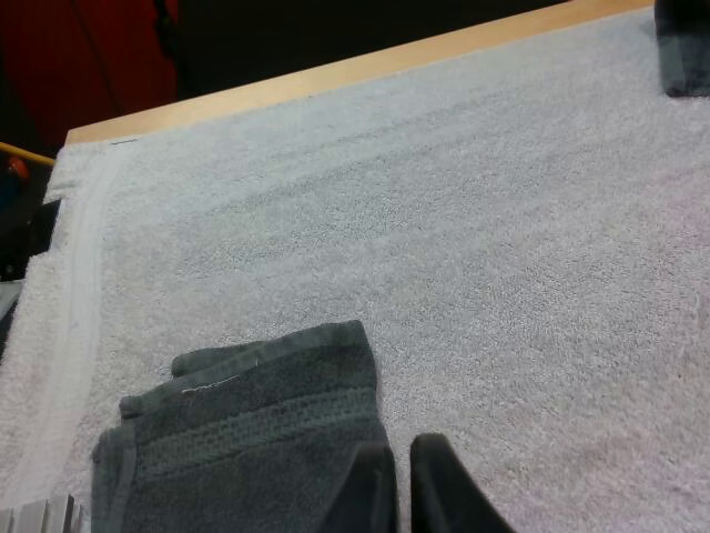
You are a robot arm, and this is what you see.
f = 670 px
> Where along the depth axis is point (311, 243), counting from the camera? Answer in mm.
Close to 470 mm.
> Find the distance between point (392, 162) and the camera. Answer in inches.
20.5 in, roughly.
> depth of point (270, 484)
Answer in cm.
Roughly 31.5 cm.
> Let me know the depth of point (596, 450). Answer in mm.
I'd say 326 mm.
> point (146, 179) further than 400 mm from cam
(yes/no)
Yes.
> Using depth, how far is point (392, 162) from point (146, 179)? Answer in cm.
About 20.3 cm apart.
